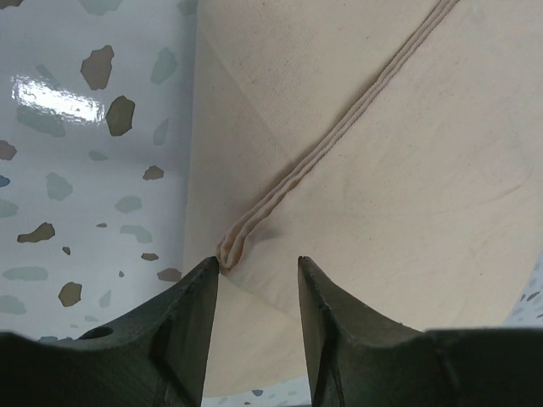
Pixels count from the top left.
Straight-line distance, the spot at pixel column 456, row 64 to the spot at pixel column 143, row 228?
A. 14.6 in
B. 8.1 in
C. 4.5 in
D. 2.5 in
B

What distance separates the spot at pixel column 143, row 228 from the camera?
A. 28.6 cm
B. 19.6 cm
B

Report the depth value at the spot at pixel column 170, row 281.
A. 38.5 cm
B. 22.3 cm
B

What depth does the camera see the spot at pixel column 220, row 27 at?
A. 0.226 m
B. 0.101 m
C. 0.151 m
C

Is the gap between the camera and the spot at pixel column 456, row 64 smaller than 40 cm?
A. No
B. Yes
B

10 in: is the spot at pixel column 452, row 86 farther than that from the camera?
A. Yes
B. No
B

